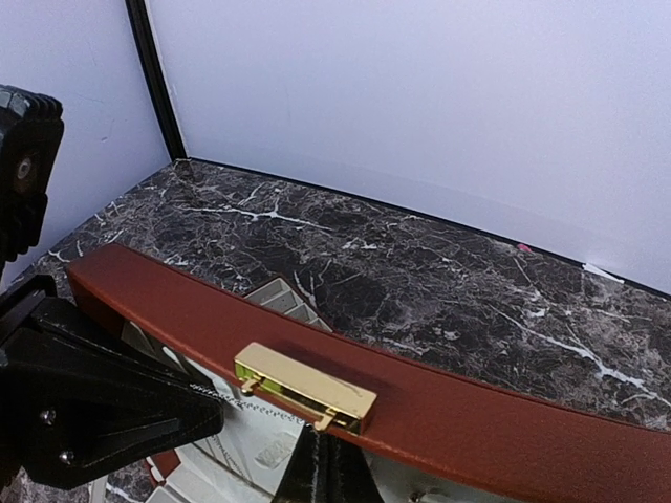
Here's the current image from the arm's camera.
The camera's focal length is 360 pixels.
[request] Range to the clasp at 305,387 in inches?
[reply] ~2.8 in
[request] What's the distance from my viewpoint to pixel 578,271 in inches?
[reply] ~14.6 in
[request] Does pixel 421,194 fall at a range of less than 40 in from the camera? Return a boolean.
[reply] true
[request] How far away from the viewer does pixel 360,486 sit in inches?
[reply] ~2.4 in
